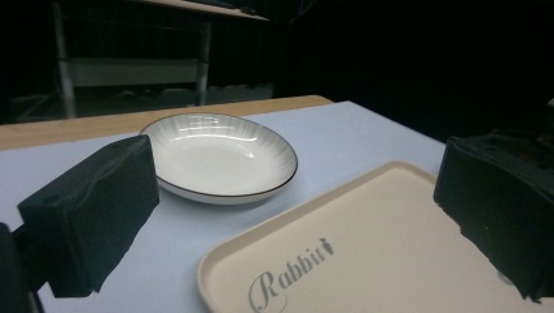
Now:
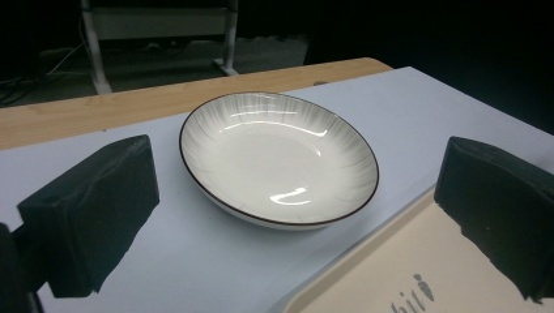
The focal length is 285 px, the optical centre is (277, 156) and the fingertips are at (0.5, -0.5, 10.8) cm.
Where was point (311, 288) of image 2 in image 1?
[233, 240]
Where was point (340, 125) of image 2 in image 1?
[273, 137]
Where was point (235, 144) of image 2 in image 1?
[185, 151]
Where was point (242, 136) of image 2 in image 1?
[190, 144]
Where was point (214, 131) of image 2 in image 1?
[167, 140]
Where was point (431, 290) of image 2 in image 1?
[332, 248]
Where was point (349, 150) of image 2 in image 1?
[279, 155]
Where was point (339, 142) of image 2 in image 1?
[272, 150]
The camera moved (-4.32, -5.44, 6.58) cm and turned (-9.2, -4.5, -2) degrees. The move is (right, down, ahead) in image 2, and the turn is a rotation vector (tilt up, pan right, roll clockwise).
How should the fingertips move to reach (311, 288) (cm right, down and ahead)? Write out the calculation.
Same point in image 1: (233, 240)
Lens distortion: small
With the camera's turn undone = (233, 240) rotated by (9.2, 4.5, 2) degrees = (255, 190)
Shift in y = 190 - 288 = -98 px
Pixels from centre = 190 - 156 = 34 px
Depth = (focal length * move down - pixels from centre * move ahead) / shift = (285 * (-5.44) - 34 * 6.58) / (-98) = (-1550.4 - 223.72) / (-98) = -1774.12 / (-98) = 18.1 cm
Right of the camera = (x - centre x) * depth / focal length = (311 - 277) * 18.1 / 285 = 2.2 cm
Down from the camera = (y - centre y) * depth / focal length = (288 - 156) * 18.1 / 285 = 8.4 cm
Offset = (right, down, depth) - fingertips = (2.2, 8.4, 18.1) - (0.5, -0.5, 10.8) = (1.7, 8.9, 7.3) cm
Between the fingers? no
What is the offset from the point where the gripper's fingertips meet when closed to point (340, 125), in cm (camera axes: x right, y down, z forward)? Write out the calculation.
Same point in image 1: (273, 137)
Lens distortion: small
With the camera's turn undone = (273, 137) rotated by (9.2, 4.5, 2) degrees = (297, 90)
Shift in x = 297 - 340 = -43 px
Pixels from centre = 297 - 277 = 20 px
Depth = (focal length * move right - pixels from centre * move ahead) / shift = (285 * (-4.32) - 20 * 6.58) / (-43) = (-1231.2 - 131.6) / (-43) = -1362.8 / (-43) = 31.7 cm
Right of the camera = (x - centre x) * depth / focal length = (340 - 277) * 31.7 / 285 = 7.0 cm
Down from the camera = (y - centre y) * depth / focal length = (125 - 156) * 31.7 / 285 = -3.4 cm
Offset = (right, down, depth) - fingertips = (7.0, -3.4, 31.7) - (0.5, -0.5, 10.8) = (6.5, -2.9, 20.9) cm
Between the fingers? no
